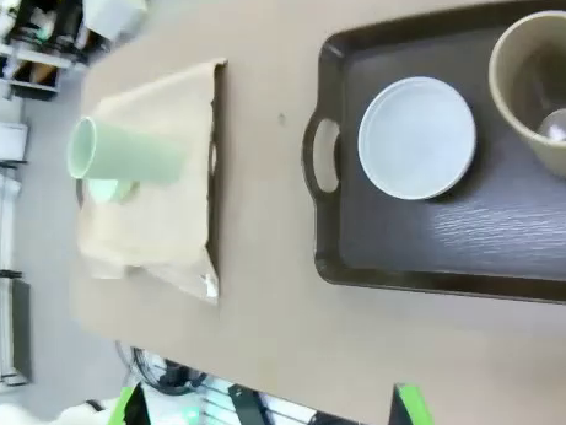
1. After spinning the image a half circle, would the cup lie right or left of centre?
right
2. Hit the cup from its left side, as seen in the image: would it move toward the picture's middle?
yes
